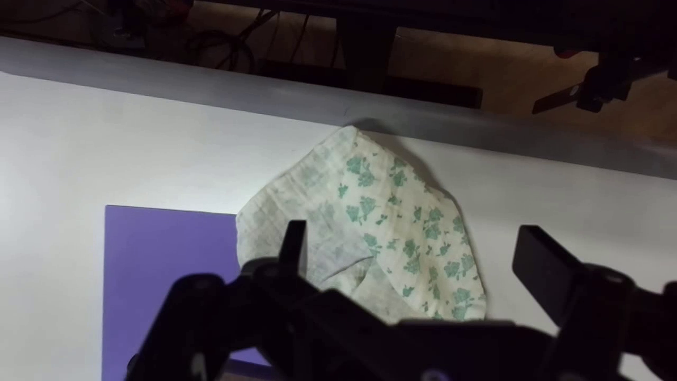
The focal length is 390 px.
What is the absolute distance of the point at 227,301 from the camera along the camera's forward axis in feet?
0.357

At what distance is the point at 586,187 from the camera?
337 mm

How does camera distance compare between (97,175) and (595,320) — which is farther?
(97,175)

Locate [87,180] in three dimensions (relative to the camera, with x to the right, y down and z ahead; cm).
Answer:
(-23.6, -1.1, 36.2)

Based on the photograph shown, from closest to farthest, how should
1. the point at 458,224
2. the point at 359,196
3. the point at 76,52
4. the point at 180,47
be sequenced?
the point at 359,196, the point at 458,224, the point at 76,52, the point at 180,47

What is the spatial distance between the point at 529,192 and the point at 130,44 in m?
0.404

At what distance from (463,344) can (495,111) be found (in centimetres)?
105.1

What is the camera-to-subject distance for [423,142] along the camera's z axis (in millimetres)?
343

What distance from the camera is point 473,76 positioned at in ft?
3.394

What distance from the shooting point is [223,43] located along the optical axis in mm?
989

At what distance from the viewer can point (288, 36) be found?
3.290ft

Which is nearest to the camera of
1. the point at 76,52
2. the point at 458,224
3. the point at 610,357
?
the point at 610,357

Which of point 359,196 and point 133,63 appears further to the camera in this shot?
point 133,63

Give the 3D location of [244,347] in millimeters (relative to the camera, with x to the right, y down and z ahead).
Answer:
(-29, 46, 116)

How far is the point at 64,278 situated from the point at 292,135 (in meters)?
0.258

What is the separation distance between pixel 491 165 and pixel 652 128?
926 mm

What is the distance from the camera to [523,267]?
0.154m

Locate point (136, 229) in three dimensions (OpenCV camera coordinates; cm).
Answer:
(-19.0, 3.4, 36.3)

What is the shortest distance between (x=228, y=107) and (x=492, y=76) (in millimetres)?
879

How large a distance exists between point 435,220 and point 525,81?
2.872 feet

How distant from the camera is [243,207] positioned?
0.332 m

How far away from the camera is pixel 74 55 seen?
356 mm

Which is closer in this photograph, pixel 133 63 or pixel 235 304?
pixel 235 304
